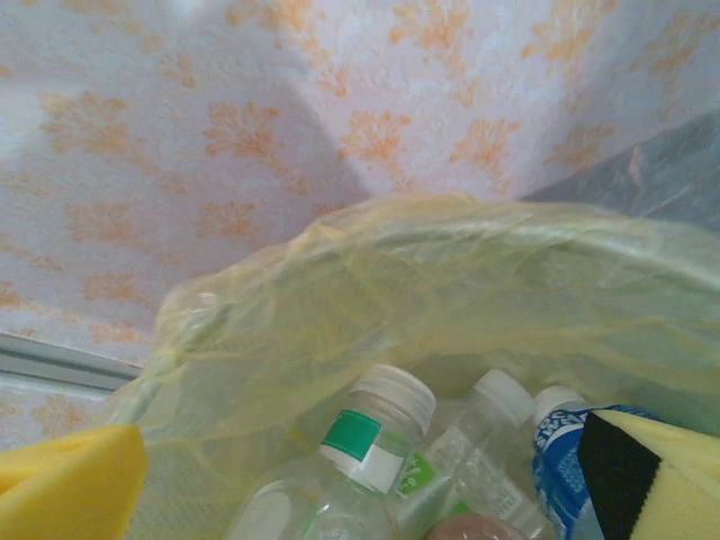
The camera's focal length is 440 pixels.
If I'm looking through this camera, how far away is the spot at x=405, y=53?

~27.4 cm

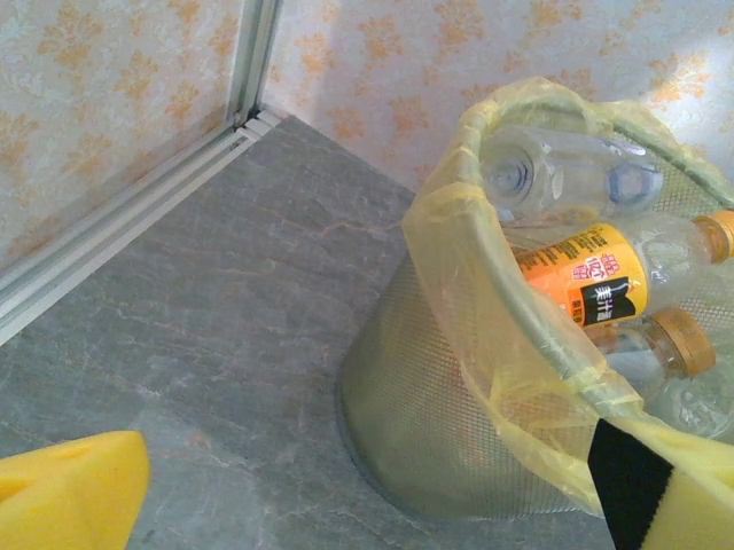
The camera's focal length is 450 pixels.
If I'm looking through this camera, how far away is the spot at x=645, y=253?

~26.0 cm

